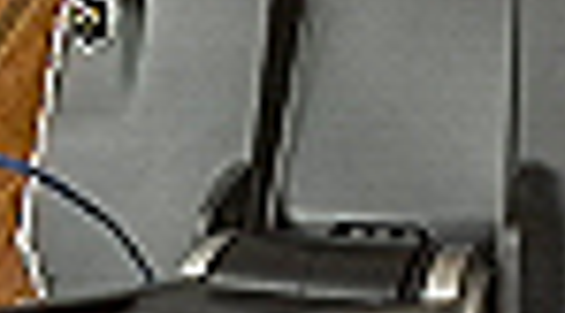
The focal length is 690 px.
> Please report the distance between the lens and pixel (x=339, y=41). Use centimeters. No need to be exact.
That's 52 cm.
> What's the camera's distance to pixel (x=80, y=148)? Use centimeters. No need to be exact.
It's 59 cm away.
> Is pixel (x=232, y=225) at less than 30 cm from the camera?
nope
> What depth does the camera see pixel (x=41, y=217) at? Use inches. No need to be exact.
Roughly 24 in.
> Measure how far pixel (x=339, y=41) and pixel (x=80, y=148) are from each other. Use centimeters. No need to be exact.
It's about 24 cm.
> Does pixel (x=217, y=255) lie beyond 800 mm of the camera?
nope
